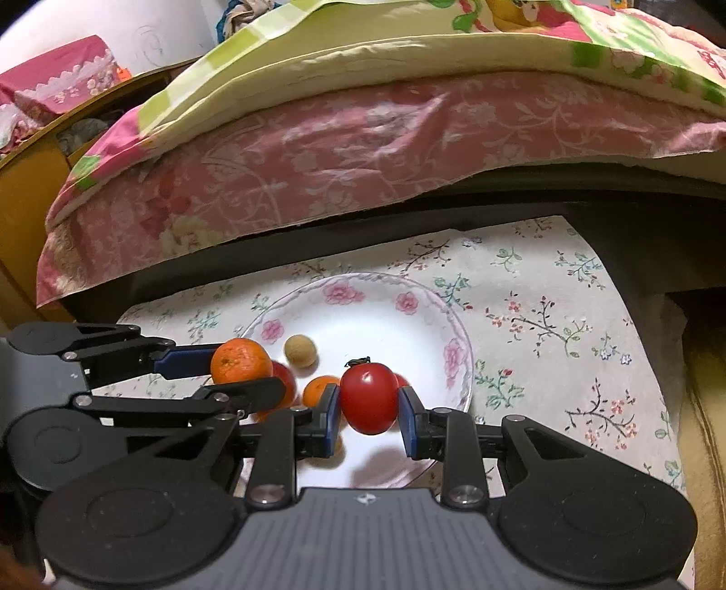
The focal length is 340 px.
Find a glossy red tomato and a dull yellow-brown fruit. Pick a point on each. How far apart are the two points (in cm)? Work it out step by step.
Glossy red tomato: at (369, 385), depth ~ 13.4 cm
Dull yellow-brown fruit: at (301, 353), depth ~ 24.4 cm
Gap in the image plane ~ 4.9 cm
Depth gap = 24.4 - 13.4 = 11.0 cm
Straight-line distance = sqrt(gap in the image plane**2 + depth gap**2) = sqrt(4.9**2 + 11.0**2) = 12.0 cm
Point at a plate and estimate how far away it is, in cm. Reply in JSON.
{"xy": [386, 318], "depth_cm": 26.0}
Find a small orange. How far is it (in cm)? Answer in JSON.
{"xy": [240, 359], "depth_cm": 16.8}
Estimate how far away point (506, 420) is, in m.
0.09
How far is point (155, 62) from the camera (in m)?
1.29
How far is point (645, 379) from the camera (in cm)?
17.7
